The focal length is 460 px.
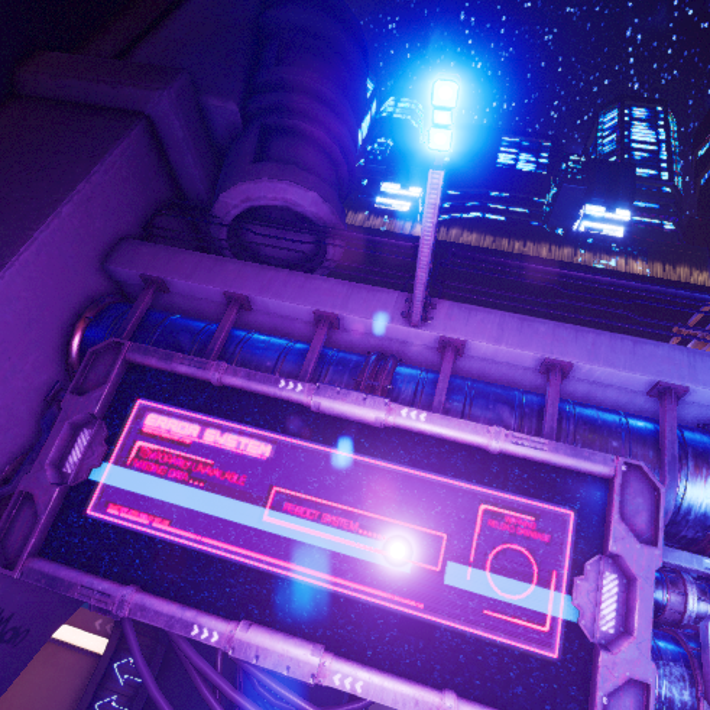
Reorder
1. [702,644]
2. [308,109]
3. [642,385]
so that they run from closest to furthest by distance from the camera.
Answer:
[702,644]
[642,385]
[308,109]

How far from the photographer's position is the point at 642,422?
6.34 meters

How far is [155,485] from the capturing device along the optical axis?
5.70 meters

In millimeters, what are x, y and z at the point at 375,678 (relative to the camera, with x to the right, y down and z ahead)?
(205, 3293, 4516)

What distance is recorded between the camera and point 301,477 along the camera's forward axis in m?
5.56

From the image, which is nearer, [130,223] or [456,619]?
[456,619]

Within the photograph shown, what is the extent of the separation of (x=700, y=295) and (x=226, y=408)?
733 cm

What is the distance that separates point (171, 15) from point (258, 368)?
924 cm

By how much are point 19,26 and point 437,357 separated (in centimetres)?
954

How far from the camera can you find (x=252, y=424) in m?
5.90

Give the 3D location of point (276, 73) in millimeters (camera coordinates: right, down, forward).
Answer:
(-1590, -5733, 9830)

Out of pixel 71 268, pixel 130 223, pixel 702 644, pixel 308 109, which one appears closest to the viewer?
pixel 702 644

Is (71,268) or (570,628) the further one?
(71,268)

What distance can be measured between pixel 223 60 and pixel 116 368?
7127 mm

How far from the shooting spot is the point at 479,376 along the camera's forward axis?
297 inches

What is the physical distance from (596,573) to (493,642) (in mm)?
1332

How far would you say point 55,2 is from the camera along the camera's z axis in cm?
935

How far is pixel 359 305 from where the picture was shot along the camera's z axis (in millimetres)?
7191

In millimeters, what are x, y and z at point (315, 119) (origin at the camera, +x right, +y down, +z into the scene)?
(-771, -4662, 9504)

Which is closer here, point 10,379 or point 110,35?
point 10,379

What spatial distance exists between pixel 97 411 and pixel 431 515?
4427 millimetres

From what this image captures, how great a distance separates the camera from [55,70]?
28.6ft

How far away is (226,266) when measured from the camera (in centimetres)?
778
